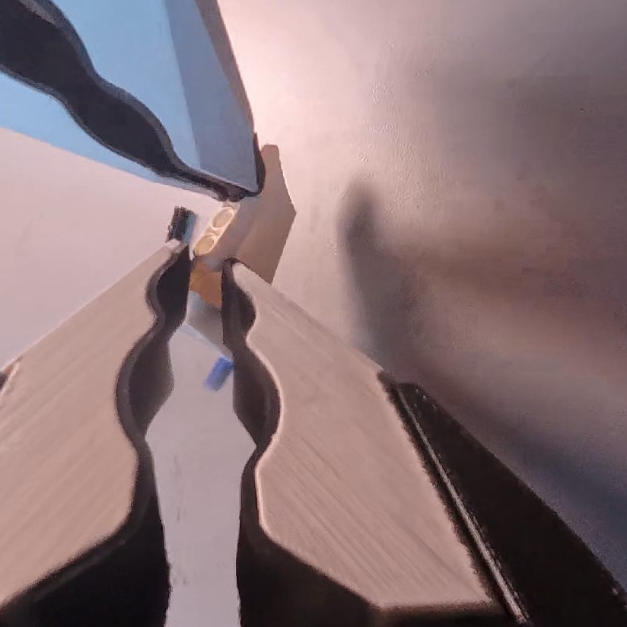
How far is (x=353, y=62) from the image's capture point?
6.60 inches

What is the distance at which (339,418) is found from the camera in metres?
0.090

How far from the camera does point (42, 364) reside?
0.092 m

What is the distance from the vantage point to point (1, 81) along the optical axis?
109mm

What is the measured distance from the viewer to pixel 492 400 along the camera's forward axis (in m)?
0.139
